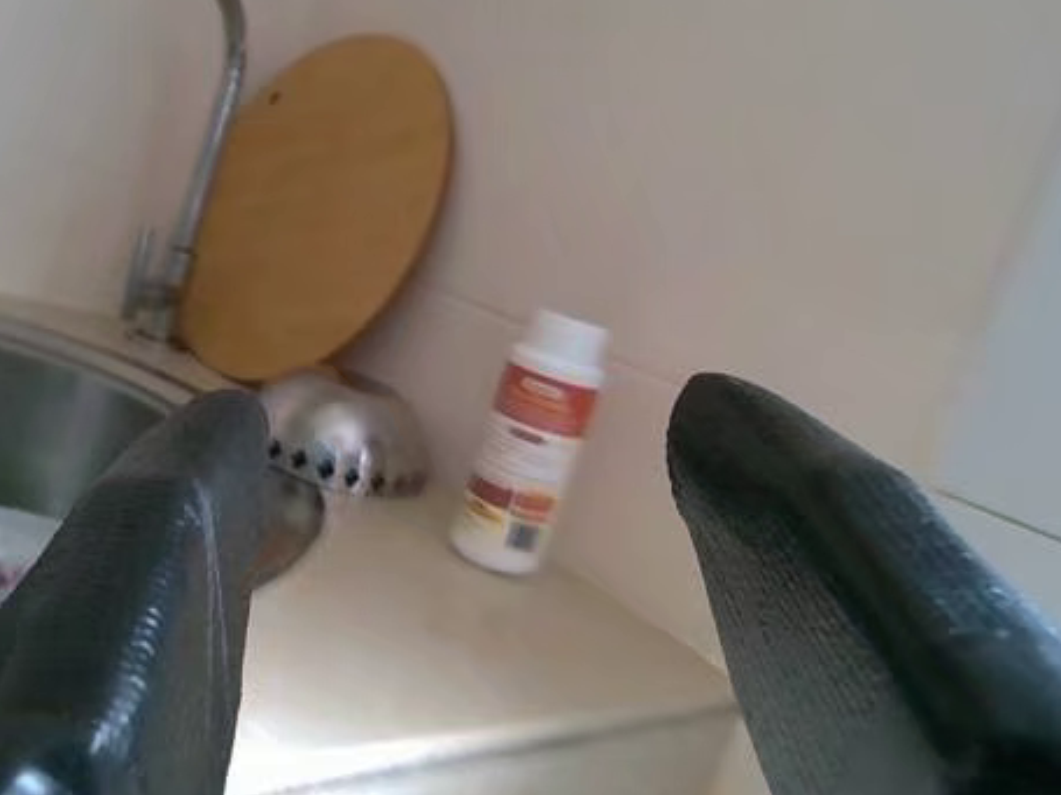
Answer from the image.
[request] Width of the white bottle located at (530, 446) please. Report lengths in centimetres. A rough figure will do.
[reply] Roughly 5 centimetres.
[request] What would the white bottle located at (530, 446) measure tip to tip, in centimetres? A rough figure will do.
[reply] Around 13 centimetres long.
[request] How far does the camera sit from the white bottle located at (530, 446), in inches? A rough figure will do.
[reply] Looks like 18 inches.
